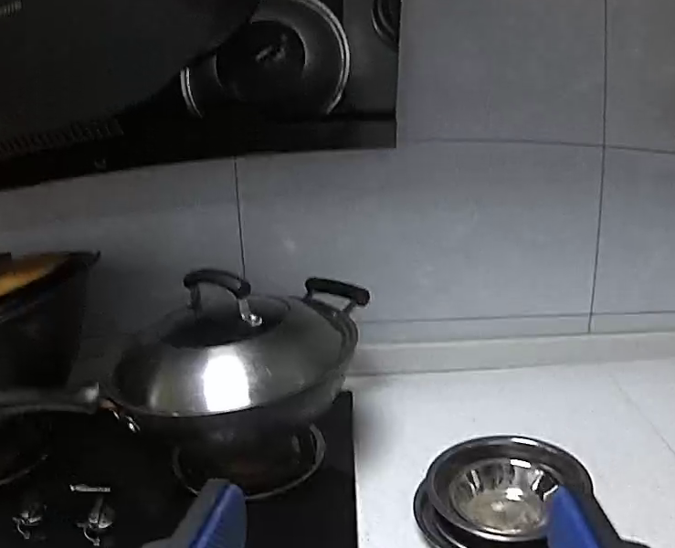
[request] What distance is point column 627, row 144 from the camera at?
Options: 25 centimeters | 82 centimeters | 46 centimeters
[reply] 82 centimeters
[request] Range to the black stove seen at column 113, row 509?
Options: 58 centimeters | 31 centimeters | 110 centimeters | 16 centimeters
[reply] 58 centimeters
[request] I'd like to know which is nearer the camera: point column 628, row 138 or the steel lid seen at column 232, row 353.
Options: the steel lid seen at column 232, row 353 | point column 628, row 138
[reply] the steel lid seen at column 232, row 353
